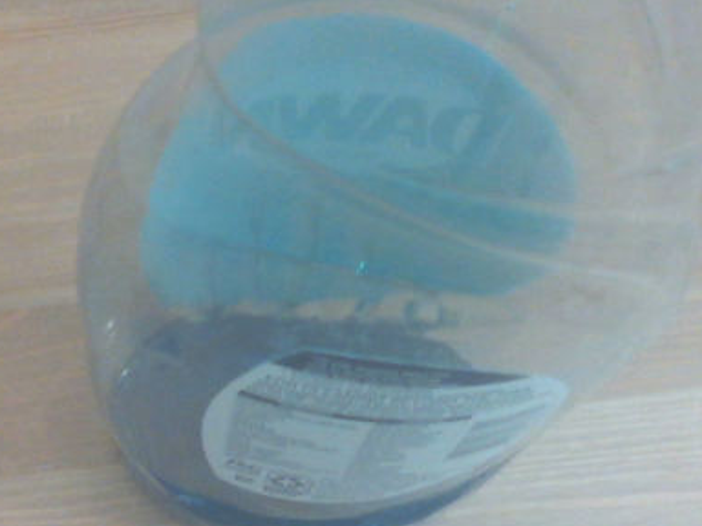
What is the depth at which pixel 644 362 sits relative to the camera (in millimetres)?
322

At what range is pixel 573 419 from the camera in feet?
1.021

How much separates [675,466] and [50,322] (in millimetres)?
176

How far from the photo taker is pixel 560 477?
0.995 ft

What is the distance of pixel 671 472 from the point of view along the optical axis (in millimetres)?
310

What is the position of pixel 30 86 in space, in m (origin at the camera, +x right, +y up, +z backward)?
(-0.094, 0.052, -0.323)

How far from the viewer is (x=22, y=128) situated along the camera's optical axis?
31.7 cm

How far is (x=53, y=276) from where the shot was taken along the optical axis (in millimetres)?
301

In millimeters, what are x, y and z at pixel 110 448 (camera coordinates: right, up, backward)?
(-63, -48, -284)

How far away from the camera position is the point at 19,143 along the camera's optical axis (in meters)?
0.315

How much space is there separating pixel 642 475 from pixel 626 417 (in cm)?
1.7

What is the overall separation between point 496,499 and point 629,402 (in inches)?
1.97

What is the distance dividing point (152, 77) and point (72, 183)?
0.042 metres

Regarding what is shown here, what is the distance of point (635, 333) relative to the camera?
0.326 m

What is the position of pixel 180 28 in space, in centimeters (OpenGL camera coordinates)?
(-5.2, 7.2, -34.1)

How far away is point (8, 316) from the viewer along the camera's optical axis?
0.293 metres

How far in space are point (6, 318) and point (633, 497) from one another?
177 millimetres

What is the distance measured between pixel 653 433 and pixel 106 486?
15.1 cm
